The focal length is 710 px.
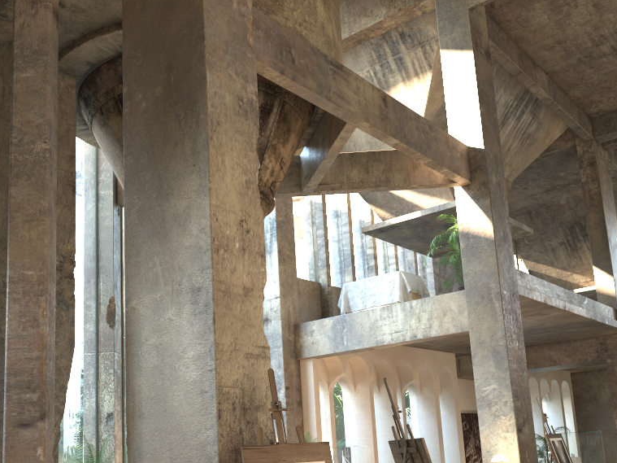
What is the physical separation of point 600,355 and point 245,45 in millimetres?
13825

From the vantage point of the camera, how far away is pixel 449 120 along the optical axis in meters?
12.6

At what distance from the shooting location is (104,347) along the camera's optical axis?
1111cm

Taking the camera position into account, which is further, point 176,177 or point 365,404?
point 365,404

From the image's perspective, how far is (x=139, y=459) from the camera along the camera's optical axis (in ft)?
18.4

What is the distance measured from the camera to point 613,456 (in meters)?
24.7

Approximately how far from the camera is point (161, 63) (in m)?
6.40

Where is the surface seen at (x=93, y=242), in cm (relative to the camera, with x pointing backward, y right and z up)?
(-3874, -1158, -64)

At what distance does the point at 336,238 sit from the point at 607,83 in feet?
128

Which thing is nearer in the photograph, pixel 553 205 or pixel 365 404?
pixel 365 404

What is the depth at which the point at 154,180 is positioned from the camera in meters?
6.16

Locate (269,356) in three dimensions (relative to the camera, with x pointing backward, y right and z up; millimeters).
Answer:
(-5750, -318, -1019)

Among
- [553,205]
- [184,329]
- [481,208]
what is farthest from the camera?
[553,205]

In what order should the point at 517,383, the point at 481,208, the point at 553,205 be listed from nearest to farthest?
the point at 517,383 → the point at 481,208 → the point at 553,205

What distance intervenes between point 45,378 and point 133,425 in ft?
2.64

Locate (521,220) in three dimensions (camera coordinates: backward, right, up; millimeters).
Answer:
(-23911, 7073, 358)

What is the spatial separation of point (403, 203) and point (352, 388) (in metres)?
4.20

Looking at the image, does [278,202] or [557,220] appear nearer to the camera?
[278,202]

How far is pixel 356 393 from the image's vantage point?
15.5m

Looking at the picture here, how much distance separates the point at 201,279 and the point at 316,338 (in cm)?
857

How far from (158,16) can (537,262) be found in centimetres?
2050

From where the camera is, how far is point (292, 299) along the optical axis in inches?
569

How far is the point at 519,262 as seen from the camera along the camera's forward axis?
82.6 feet
